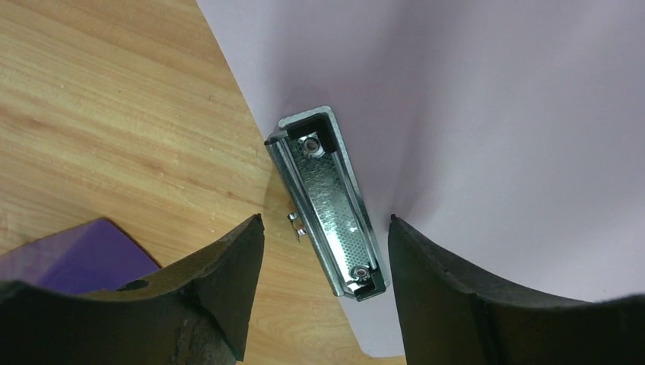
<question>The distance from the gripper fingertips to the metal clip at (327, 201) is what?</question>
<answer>14 millimeters.</answer>
